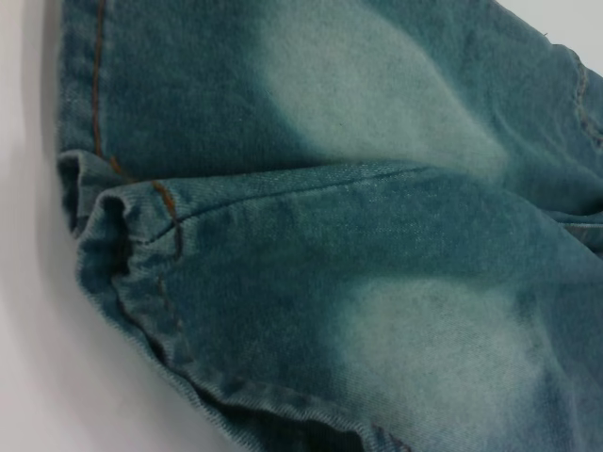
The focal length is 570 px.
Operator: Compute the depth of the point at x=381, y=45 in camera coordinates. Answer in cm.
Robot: 28.9 cm
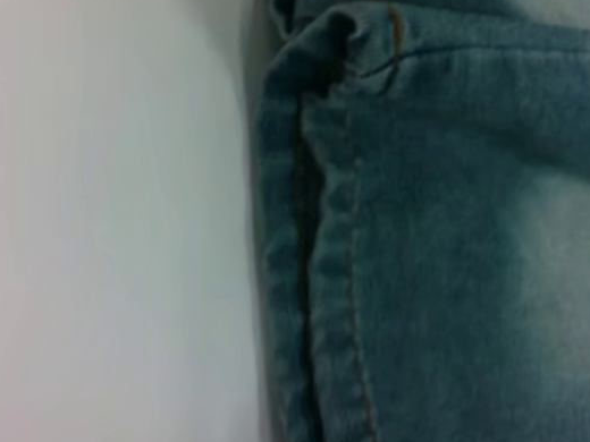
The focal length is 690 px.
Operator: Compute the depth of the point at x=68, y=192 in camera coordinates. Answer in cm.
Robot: 14.3 cm
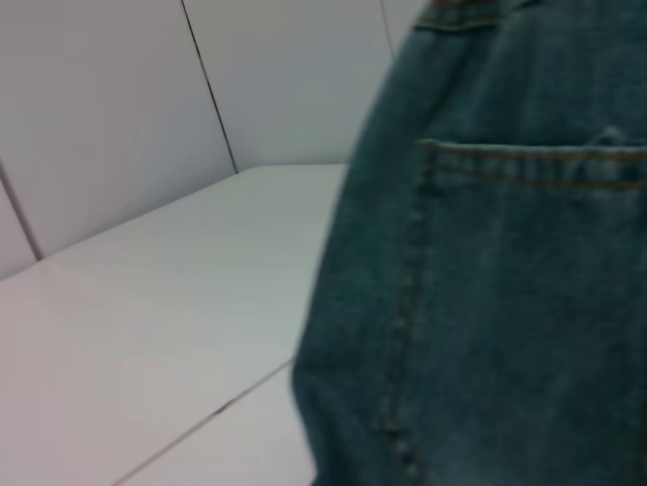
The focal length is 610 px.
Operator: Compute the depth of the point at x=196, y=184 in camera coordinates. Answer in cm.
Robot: 99.0 cm
